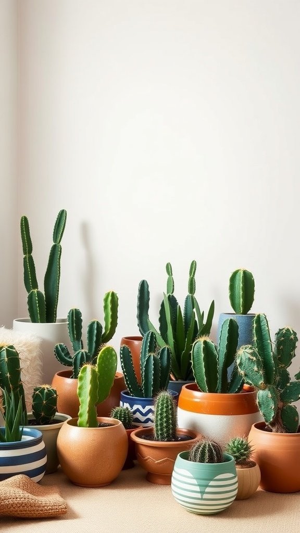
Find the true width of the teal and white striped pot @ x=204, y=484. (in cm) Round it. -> 10
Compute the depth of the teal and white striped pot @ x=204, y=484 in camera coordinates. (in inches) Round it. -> 55
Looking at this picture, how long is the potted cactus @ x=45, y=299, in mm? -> 361
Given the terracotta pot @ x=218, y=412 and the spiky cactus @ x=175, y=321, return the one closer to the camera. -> terracotta pot
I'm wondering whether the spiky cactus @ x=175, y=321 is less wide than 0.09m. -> nope
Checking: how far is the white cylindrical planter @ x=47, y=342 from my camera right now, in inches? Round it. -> 72
